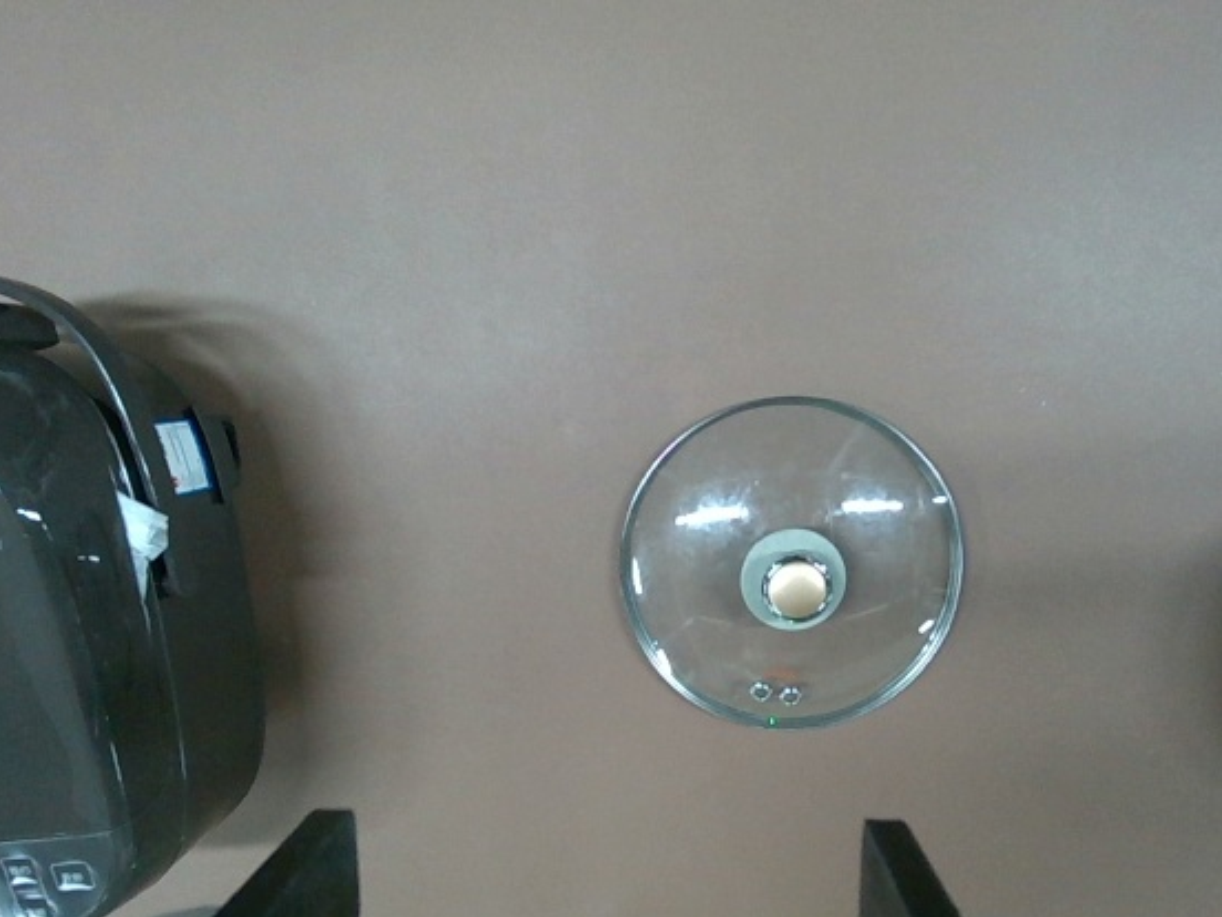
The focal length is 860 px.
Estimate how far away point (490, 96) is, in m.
0.569
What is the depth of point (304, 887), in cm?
12.8
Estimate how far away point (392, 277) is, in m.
0.593
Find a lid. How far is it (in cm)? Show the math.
Pixel: (793, 532)
Edges: (620, 562), (961, 562)
Size in the image = 961 - 620 = 341 px
Actual size ≈ 24.0 cm
Depth = focal length × actual size / size in the image = 860 × 24.0 / 341 = 60.5 cm
